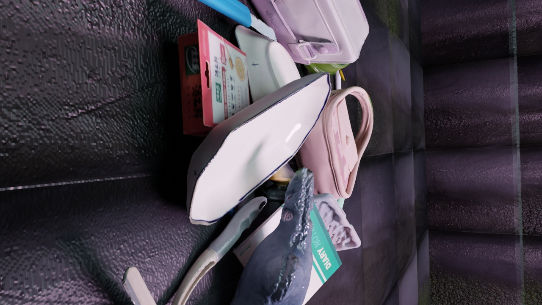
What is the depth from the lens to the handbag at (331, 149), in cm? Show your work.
Edges: (353, 86), (316, 194)
Real span parallel to the image plane ≈ 22.5 cm
Apparent span = √((353 − 316)² + (194 − 86)²) = 114 px
Focal length ≈ 390 px
Depth = focal length × real span ÷ apparent span = 390 × 22.5 ÷ 114 = 77.0 cm
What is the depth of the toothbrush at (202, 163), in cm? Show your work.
Edges: (216, 125), (210, 224)
Real span parallel to the image plane ≈ 12.7 cm
Apparent span = √((216 − 210)² + (224 − 125)²) = 99 px
Depth = focal length × real span ÷ apparent span = 390 × 12.7 ÷ 99 = 50.0 cm
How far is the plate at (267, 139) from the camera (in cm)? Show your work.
Edges: (187, 198), (329, 79)
Real span parallel to the image plane ≈ 23.0 cm
Apparent span = √((329 − 187)² + (198 − 79)²) = 185 px
Depth = focal length × real span ÷ apparent span = 390 × 23.0 ÷ 185 = 48.5 cm
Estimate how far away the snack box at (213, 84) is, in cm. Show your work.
Edges: (197, 19), (204, 135)
Real span parallel to the image plane ≈ 13.7 cm
Apparent span = √((204 − 197)² + (135 − 19)²) = 116 px
Depth = focal length × real span ÷ apparent span = 390 × 13.7 ÷ 116 = 46.1 cm
